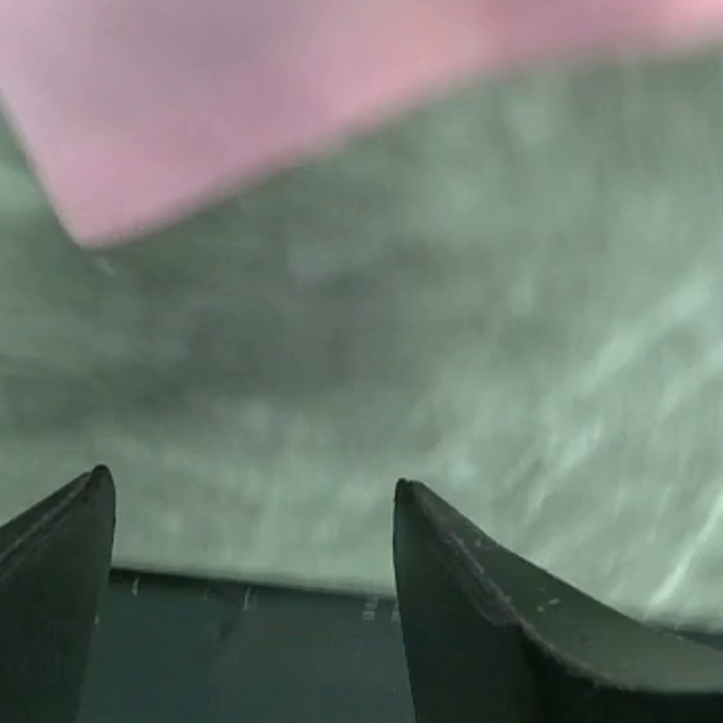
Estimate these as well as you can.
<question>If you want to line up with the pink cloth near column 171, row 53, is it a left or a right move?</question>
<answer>left</answer>
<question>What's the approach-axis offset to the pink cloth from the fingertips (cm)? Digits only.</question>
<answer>4.6</answer>
